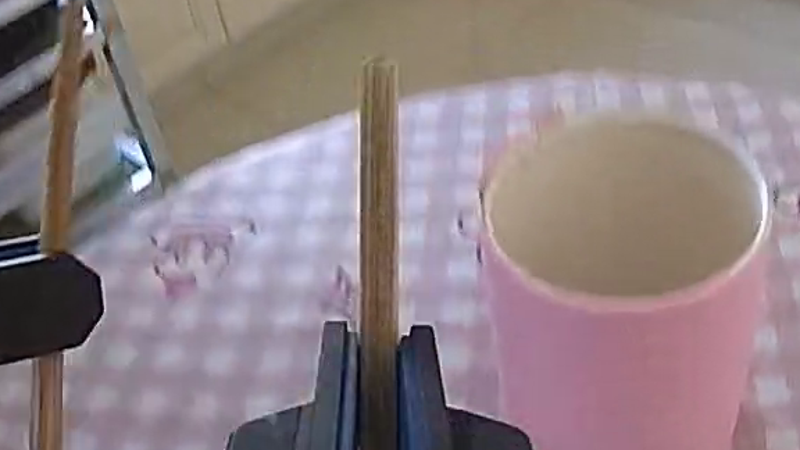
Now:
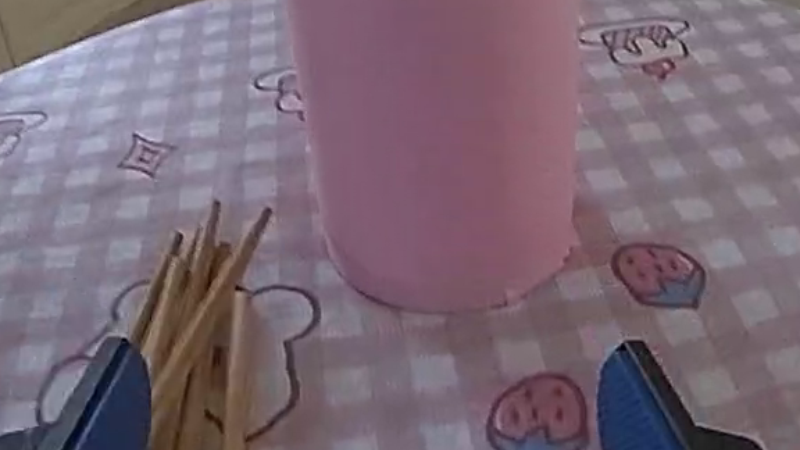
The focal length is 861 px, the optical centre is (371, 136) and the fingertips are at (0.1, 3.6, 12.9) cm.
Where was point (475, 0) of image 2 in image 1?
[664, 321]
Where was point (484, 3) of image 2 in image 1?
[672, 321]
